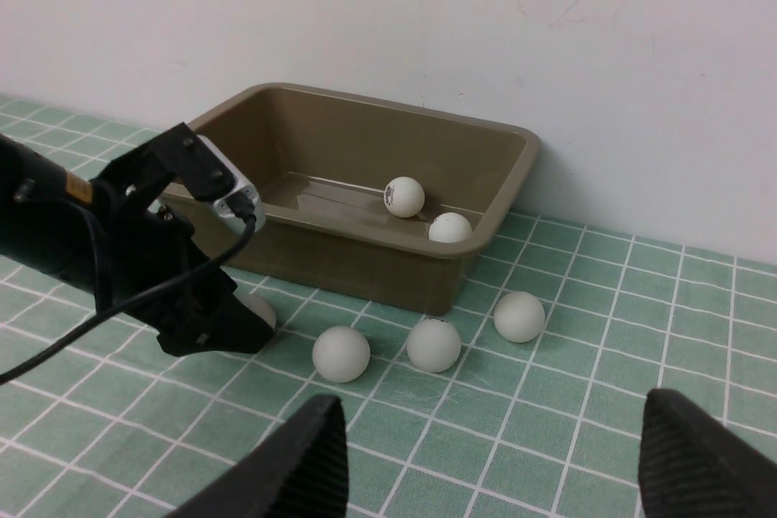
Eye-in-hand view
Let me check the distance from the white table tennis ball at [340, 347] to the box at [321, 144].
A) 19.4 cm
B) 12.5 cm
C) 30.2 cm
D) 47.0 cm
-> C
